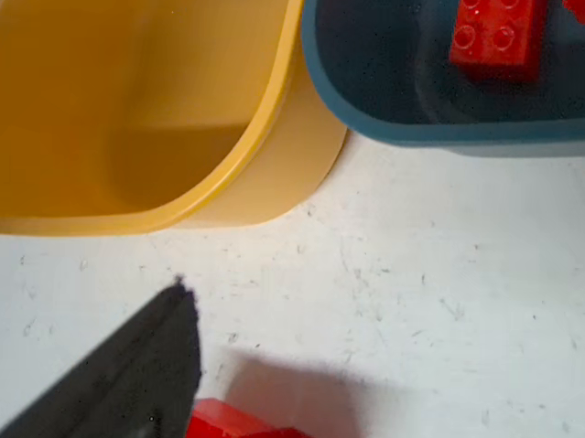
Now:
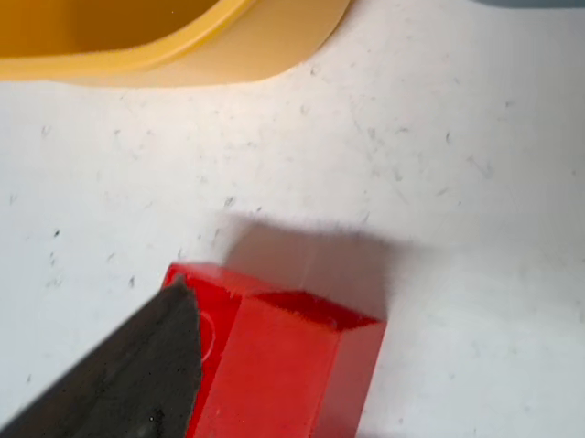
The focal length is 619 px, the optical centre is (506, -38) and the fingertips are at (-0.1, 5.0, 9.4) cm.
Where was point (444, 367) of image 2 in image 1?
out of view
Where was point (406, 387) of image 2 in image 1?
out of view
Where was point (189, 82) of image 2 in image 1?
[204, 226]
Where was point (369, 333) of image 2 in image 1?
out of view
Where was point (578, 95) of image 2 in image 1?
[539, 240]
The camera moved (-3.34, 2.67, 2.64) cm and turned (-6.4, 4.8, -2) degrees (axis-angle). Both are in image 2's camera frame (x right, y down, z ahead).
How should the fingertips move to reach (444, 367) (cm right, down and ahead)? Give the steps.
Match in image 1: out of view, so can't triangulate
Depth ≈ 18.1 cm
Right of the camera ≈ -1.8 cm
Down from the camera ≈ 11.2 cm
From the fingertips = (right, down, depth) − fingertips = (-1.8, 11.2, 18.1) − (-0.1, 5.0, 9.4) = (-1.7, 6.2, 8.7) cm
Would the fingertips close on that exact spot? no
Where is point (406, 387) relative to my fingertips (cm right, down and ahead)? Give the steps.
Match in image 1: out of view, so can't triangulate
Depth ≈ 18.1 cm
Right of the camera ≈ -3.0 cm
Down from the camera ≈ 11.7 cm
From the fingertips = (right, down, depth) − fingertips = (-3.0, 11.7, 18.1) − (-0.1, 5.0, 9.4) = (-2.9, 6.7, 8.7) cm
Would the fingertips close on that exact spot? no
